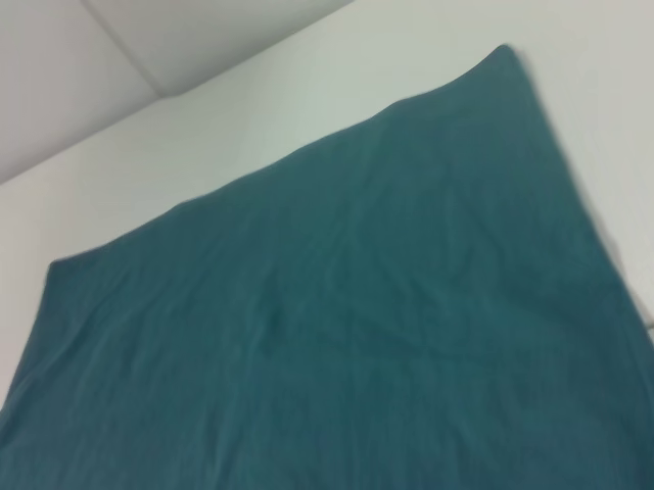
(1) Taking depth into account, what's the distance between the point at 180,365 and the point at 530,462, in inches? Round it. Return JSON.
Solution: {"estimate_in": 11}
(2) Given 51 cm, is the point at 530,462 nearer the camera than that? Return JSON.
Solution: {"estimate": true}
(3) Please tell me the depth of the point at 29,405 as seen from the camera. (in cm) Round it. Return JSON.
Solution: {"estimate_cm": 53}
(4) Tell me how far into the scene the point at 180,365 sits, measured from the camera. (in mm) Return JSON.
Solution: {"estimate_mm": 468}
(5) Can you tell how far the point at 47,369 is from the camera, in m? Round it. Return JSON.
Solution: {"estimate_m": 0.56}
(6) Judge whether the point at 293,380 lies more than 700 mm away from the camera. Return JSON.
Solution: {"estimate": false}
